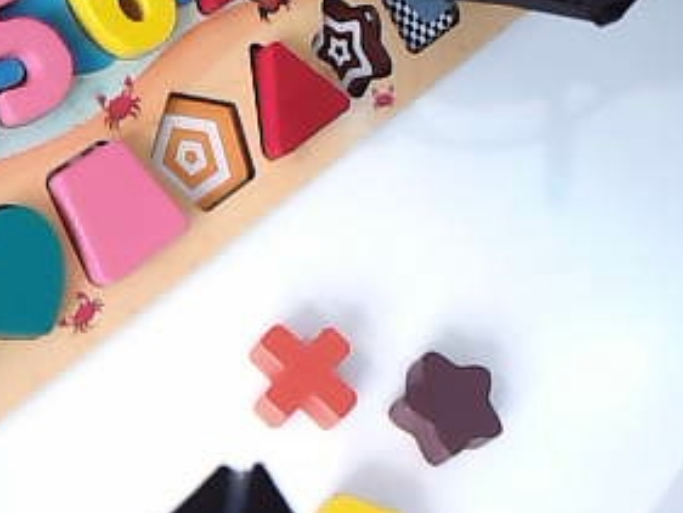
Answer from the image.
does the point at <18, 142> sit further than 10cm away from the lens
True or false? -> true
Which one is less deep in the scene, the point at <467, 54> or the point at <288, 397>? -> the point at <288, 397>
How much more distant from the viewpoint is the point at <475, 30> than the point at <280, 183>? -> 6.7cm
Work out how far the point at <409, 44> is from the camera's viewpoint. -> 38.0cm
